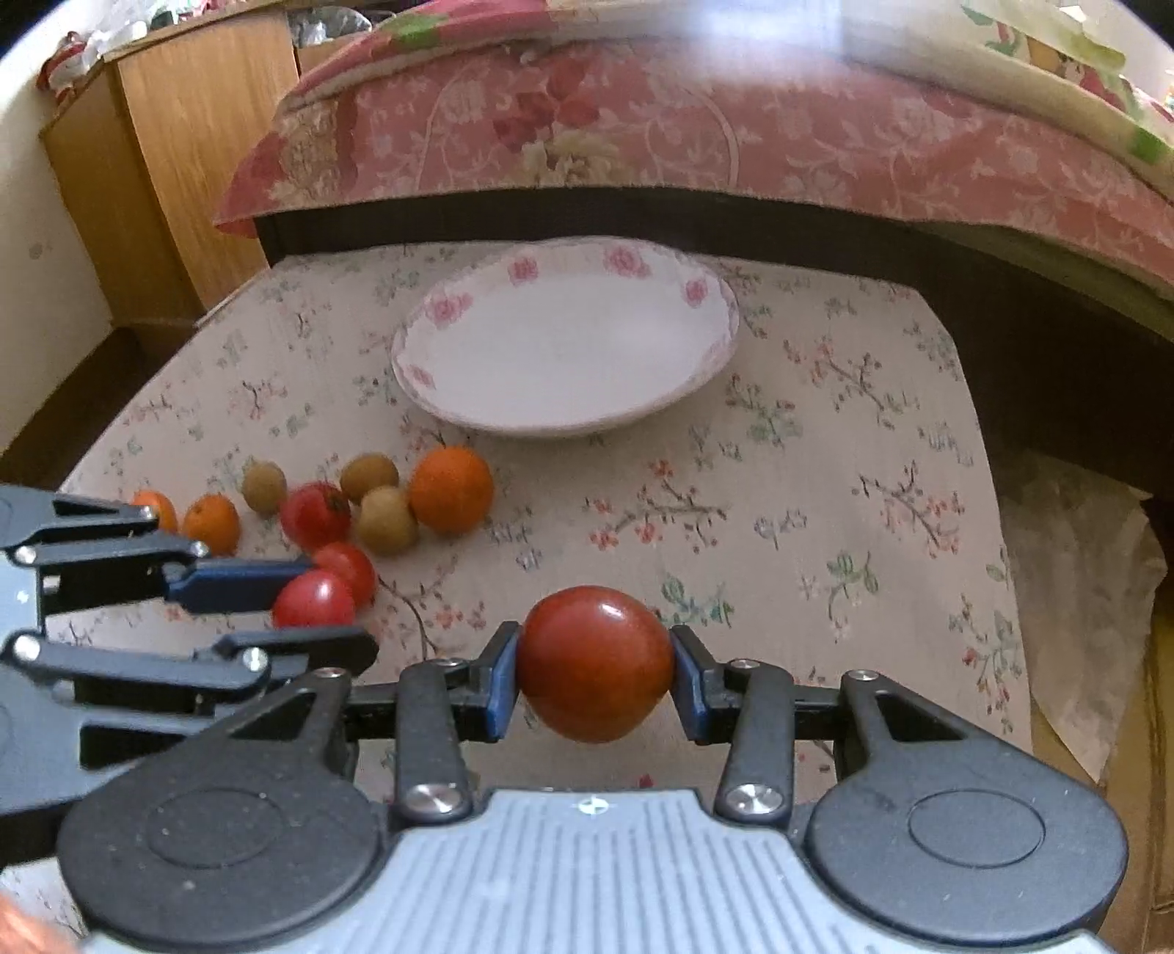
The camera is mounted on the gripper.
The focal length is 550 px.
So if the plate @ (x=705, y=368) were to go to where the big tomato @ (x=595, y=663) is, what's that move in the camera's left/right, up/down and forward/back? 0.045 m left / 0.088 m down / 0.105 m back.
Hey, quick question: would the big tomato @ (x=595, y=663) be too wide for the gripper if the fingers open to 0.06 m? Return a boolean. False
